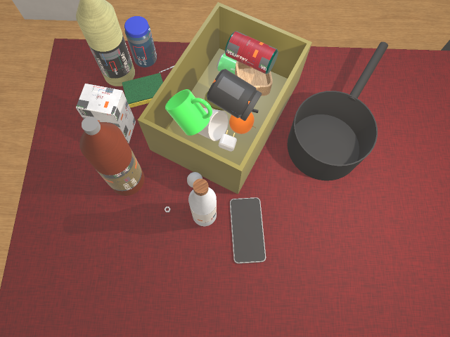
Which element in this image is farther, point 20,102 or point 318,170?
point 20,102

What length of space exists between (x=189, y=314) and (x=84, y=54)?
0.776 metres

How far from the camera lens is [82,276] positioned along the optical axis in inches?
35.94

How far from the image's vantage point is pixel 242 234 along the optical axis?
37.24 inches

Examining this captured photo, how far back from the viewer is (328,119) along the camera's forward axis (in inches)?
41.91

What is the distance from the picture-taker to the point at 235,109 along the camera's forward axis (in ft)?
2.977

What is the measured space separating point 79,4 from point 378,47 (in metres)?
0.720

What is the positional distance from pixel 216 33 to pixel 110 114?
384 mm

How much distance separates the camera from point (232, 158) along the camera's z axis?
1021 millimetres

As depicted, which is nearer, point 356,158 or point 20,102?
point 356,158

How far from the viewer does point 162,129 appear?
0.862 metres

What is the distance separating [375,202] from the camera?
38.90 inches

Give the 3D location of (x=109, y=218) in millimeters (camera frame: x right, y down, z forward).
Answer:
(-285, 124, 962)

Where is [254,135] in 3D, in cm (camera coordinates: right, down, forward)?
(8.0, -8.7, 104.4)

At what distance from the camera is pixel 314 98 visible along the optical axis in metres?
0.979

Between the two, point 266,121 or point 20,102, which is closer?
point 266,121

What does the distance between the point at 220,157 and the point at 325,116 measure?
0.381 meters
